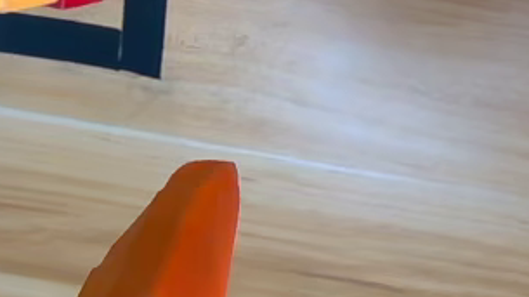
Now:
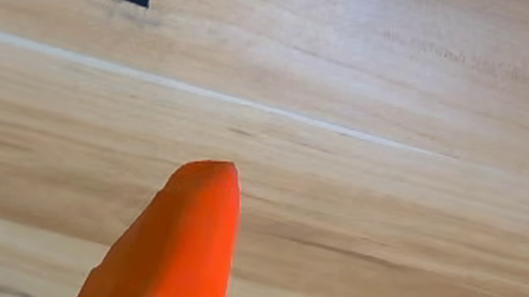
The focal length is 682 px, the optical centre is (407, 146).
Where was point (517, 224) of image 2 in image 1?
[500, 239]
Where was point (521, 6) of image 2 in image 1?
[473, 42]
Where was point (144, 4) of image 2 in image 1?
[157, 76]
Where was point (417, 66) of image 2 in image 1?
[391, 105]
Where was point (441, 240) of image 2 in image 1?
[434, 260]
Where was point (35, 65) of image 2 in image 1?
[70, 138]
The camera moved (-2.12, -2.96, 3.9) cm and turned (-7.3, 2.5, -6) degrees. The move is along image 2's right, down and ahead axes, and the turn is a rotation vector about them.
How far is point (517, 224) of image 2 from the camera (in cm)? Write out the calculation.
Same point in image 1: (500, 239)
Lens distortion: small
Corrected for the turn = (500, 239) rotated by (7.3, -2.5, 6) degrees = (464, 159)
Shift in y = 159 − 224 = -65 px
Pixels from centre = 159 − 146 = 13 px
Depth = (focal length × move down − pixels from centre × move ahead) / shift = (682 × (-2.96) − 13 × 3.9) / (-65) = (-2018.72 − 50.7) / (-65) = -2069.42 / (-65) = 31.8 cm
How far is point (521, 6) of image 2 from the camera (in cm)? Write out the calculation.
Same point in image 1: (473, 42)
Lens distortion: small
Corrected for the turn = (473, 42) rotated by (7.3, -2.5, 6) degrees = (460, -42)
Shift in x = 460 − 521 = -61 px
Pixels from centre = 460 − 407 = 53 px
Depth = (focal length × move right − pixels from centre × move ahead) / shift = (682 × (-2.12) − 53 × 3.9) / (-61) = (-1445.84 − 206.7) / (-61) = -1652.54 / (-61) = 27.1 cm
